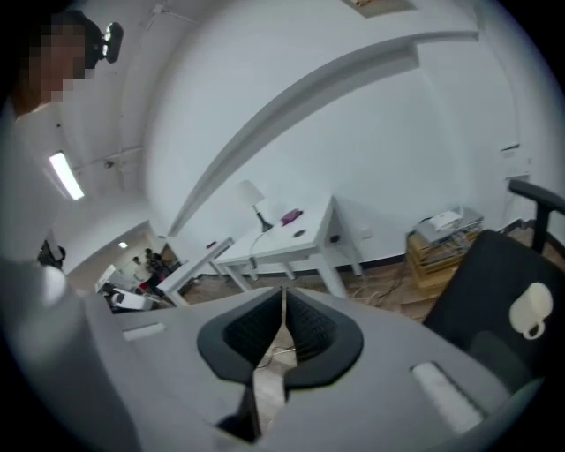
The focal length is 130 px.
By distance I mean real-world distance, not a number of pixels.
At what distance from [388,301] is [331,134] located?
114.1 centimetres

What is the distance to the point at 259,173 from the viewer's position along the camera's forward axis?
1062mm

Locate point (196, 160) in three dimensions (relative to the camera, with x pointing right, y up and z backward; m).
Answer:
(-0.892, 0.627, -1.118)

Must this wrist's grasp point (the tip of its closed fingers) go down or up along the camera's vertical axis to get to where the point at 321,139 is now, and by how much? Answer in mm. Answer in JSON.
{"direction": "up", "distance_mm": 582}

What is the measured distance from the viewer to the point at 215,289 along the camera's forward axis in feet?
7.041

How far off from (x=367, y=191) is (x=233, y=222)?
1385 mm

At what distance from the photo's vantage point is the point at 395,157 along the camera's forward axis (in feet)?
2.000

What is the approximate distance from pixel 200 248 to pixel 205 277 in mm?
1204

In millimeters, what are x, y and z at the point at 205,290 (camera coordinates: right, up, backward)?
(-1617, -1382, -2279)

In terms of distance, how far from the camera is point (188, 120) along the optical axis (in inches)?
37.10

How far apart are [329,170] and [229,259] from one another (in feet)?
2.796

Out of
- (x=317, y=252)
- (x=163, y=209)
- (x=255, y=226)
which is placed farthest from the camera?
(x=163, y=209)

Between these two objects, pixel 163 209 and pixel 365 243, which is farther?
pixel 163 209

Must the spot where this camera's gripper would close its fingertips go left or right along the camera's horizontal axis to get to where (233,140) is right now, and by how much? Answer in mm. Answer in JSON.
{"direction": "left", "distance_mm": 390}

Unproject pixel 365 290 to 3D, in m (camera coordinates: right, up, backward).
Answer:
(0.604, -0.519, -0.855)

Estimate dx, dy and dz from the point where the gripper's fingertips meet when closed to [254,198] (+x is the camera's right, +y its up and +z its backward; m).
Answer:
(-0.184, 0.205, -0.702)

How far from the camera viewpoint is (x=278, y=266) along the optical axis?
1518 mm

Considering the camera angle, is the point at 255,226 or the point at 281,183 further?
the point at 255,226

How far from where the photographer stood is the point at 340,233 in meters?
0.974

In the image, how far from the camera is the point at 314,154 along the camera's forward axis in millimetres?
811

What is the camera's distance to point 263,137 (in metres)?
0.894

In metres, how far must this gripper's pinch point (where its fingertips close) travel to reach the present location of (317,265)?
0.437

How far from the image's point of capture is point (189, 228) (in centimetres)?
213.2

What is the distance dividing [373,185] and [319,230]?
1.853 ft

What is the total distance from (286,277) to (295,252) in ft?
3.735

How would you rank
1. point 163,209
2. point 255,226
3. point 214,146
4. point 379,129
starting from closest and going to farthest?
point 379,129, point 214,146, point 255,226, point 163,209

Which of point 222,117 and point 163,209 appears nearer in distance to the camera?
point 222,117
